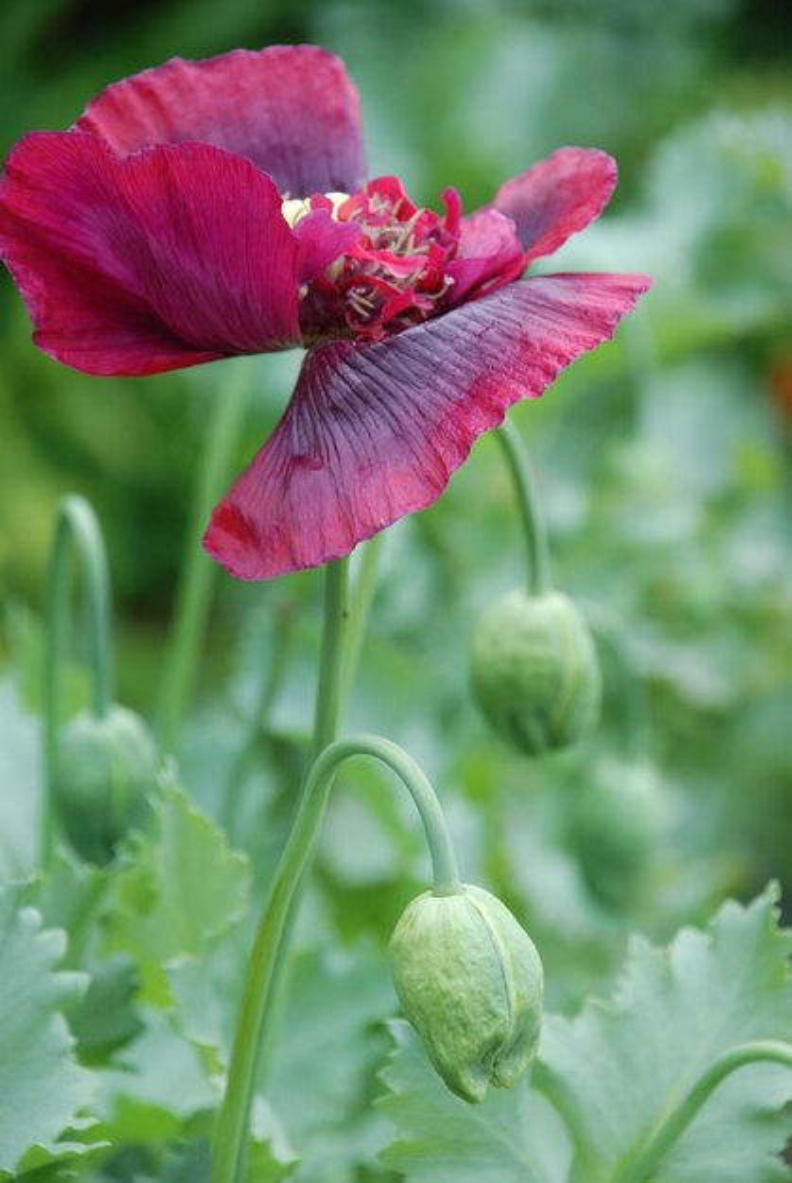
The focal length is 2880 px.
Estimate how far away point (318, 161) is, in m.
0.42
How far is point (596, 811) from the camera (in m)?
0.54
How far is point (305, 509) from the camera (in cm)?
36.1
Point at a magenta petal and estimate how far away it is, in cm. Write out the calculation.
Pixel: (401, 418)
Edges: (212, 554), (643, 278)
Apparent size = √((643 − 212)² + (554 − 278)²) = 512 px
Actual size ≈ 6.5 cm
Depth = focal length × actual size ÷ apparent size = 2880 × 6.5 ÷ 512 = 36.6 cm
